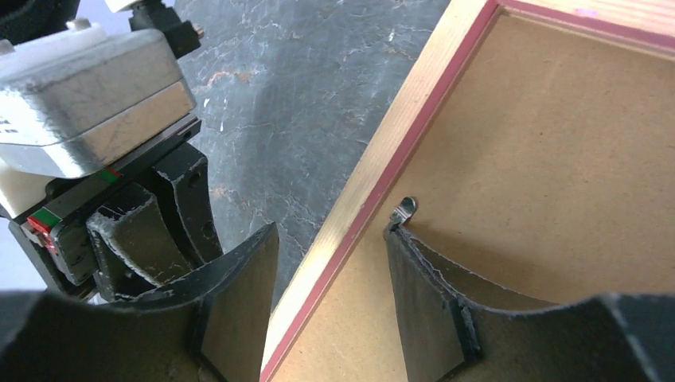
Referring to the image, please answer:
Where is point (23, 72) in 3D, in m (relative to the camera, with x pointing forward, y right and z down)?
(0.073, -0.067, -0.025)

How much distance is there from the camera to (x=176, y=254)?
15.2cm

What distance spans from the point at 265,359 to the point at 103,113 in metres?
0.17

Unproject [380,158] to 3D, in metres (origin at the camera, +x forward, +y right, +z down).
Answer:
(0.159, 0.021, -0.015)

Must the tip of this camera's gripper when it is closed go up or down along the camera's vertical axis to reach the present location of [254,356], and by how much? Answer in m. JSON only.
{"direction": "down", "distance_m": 0.034}

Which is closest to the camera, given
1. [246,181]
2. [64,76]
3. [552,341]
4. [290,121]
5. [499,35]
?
[552,341]

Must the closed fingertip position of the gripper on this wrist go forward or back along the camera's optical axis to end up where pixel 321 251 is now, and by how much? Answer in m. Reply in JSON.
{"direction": "forward", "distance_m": 0.026}

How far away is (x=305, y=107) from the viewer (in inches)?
8.80

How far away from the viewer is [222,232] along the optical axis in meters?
0.28

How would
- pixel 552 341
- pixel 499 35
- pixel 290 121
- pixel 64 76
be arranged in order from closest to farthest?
pixel 552 341, pixel 64 76, pixel 499 35, pixel 290 121

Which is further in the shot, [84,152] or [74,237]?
[74,237]

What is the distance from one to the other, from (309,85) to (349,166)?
0.07 m

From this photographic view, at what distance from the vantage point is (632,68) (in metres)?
0.11

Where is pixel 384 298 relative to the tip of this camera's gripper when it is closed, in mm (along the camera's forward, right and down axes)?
(11, 25, 33)

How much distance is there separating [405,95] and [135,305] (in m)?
0.13

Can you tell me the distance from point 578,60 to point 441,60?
1.93 inches

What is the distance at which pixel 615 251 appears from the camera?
109mm

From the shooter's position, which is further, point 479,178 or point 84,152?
point 479,178

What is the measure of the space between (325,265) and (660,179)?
13.2 centimetres

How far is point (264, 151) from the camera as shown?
0.25 m

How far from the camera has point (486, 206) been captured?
0.443ft

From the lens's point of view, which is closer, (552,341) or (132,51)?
(552,341)

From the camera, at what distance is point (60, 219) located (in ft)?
0.36

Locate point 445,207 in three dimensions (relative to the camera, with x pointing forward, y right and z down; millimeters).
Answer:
(145, 46, 6)

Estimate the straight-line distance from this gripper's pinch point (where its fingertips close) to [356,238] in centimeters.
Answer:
2.4

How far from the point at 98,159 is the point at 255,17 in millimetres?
239

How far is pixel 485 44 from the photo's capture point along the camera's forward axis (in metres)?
0.14
